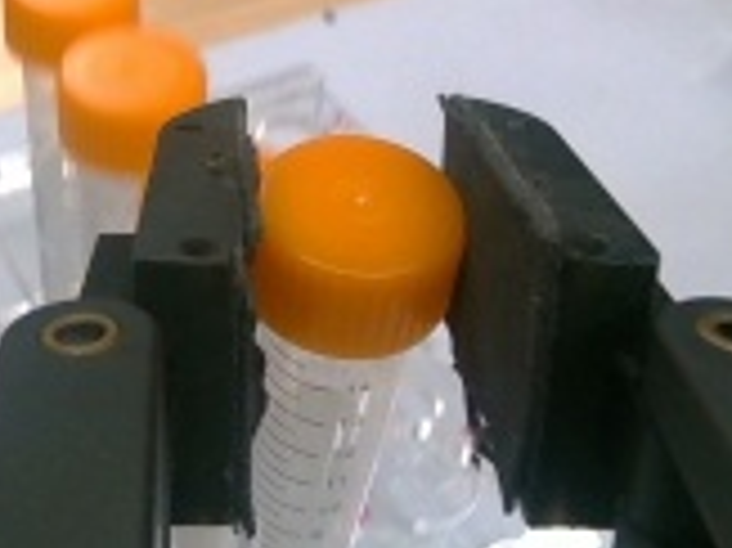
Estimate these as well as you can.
Query: What's the depth to the point at (x=204, y=154)?
Result: Roughly 9.2 centimetres
Query: What's the depth to the point at (x=226, y=428)?
Result: Roughly 7.9 centimetres
Query: What's the depth to the point at (x=662, y=397)?
Result: Roughly 7.4 centimetres
Query: What's the depth to the point at (x=689, y=289)?
Result: Roughly 29.2 centimetres
